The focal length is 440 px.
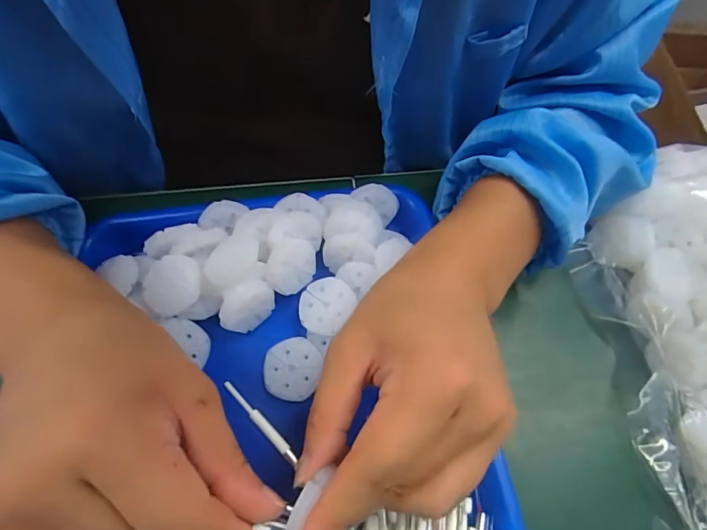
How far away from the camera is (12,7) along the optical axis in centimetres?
22.7

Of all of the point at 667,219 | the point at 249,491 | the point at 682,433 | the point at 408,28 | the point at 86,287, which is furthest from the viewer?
the point at 667,219

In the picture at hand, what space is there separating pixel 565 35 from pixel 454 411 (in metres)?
0.237

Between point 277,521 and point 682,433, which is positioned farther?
point 682,433

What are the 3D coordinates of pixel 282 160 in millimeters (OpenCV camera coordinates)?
(-64, -93, 396)

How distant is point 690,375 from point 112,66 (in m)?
0.390

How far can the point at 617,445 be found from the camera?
28.3 cm

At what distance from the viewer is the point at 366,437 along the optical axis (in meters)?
0.174

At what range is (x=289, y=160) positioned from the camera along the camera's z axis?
397mm

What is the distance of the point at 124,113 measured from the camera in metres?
0.297

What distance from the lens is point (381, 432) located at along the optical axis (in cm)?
17.0

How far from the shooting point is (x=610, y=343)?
31.1 centimetres

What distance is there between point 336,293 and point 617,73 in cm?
22.7

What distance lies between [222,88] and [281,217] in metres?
0.141

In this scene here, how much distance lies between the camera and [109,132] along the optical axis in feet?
1.011

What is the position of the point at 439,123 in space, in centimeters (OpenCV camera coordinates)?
(6.4, -10.4, 32.7)

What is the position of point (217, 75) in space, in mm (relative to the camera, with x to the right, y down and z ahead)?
(-109, -151, 354)

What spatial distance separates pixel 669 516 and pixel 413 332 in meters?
0.203

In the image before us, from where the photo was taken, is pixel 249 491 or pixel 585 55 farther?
pixel 585 55

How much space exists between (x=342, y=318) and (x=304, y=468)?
0.108 meters

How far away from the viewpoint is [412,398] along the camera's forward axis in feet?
0.556

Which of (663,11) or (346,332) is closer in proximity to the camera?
(346,332)

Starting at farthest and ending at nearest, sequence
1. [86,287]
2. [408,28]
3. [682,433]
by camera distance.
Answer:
[682,433], [408,28], [86,287]
